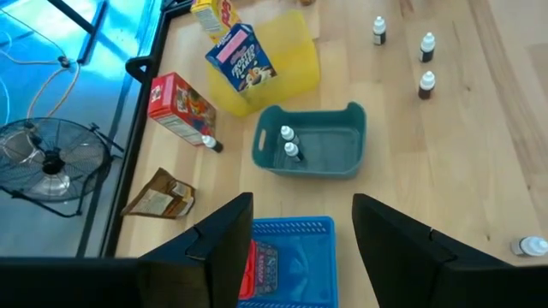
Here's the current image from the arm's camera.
<question>Camera-frame coordinates of the small bottle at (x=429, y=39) (x right, y down, z forward), in m?</question>
<answer>[0.214, -0.164, 0.384]</answer>
